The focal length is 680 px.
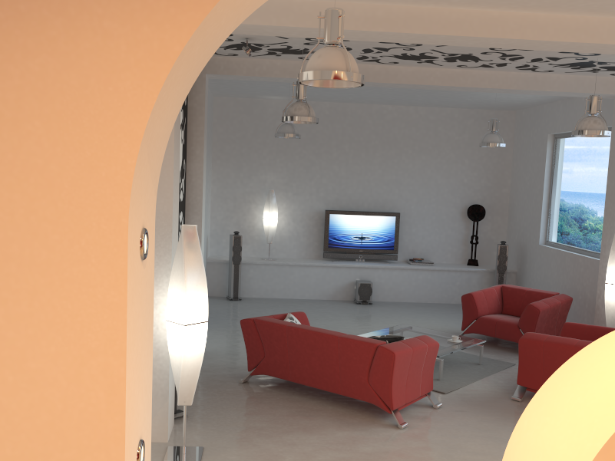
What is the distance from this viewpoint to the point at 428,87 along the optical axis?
8368 mm

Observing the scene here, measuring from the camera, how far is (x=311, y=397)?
668 cm

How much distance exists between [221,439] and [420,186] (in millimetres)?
7989

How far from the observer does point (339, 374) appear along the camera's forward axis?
20.6 ft

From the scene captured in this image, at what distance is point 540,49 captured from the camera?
18.7 feet

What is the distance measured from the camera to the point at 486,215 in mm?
12703

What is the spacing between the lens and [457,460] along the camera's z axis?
17.5 ft

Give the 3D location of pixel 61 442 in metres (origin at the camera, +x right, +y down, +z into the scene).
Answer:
(-0.71, 0.61, 1.93)

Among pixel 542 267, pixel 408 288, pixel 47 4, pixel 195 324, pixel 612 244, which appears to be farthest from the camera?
pixel 408 288

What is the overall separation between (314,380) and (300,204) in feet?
20.6

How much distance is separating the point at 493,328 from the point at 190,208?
4241 millimetres

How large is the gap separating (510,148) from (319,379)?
7753mm

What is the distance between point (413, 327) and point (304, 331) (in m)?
2.70

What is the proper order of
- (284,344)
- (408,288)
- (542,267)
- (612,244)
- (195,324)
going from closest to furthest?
(195,324) < (284,344) < (612,244) < (542,267) < (408,288)

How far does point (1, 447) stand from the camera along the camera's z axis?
1.92 m

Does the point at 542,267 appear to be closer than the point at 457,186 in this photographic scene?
Yes

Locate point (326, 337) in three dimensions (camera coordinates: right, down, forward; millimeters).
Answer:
(177, 985, 6257)

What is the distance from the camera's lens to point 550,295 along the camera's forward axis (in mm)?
9168

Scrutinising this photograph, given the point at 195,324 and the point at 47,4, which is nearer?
the point at 47,4

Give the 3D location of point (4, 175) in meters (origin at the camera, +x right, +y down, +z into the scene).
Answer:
(-0.83, -0.15, 1.86)

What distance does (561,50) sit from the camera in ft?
18.7

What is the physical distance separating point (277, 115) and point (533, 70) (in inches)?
210

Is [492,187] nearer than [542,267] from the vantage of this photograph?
No
